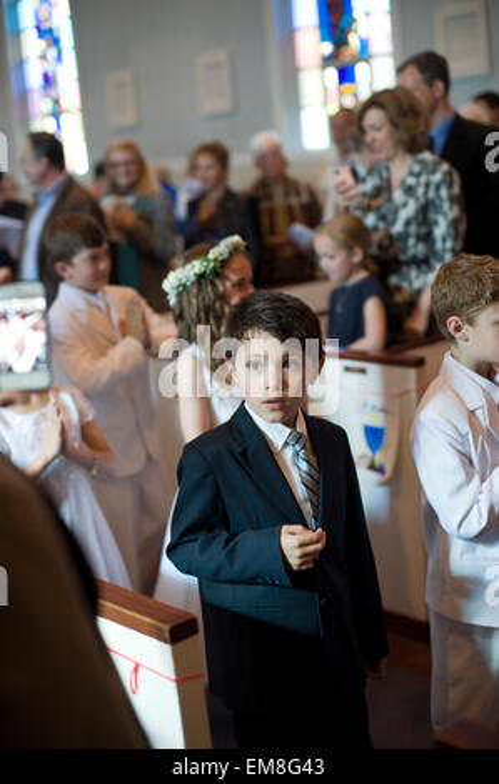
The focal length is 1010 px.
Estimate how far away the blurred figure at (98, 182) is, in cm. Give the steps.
Endpoints: (102, 160), (98, 199)
True size ≈ 30.4 cm
Size in pixels = √((102 − 98)² + (199 − 160)²) = 39 px
Distance from the camera = focal length × true size ÷ size in pixels = 1010 × 30.4 ÷ 39 = 787.3 cm
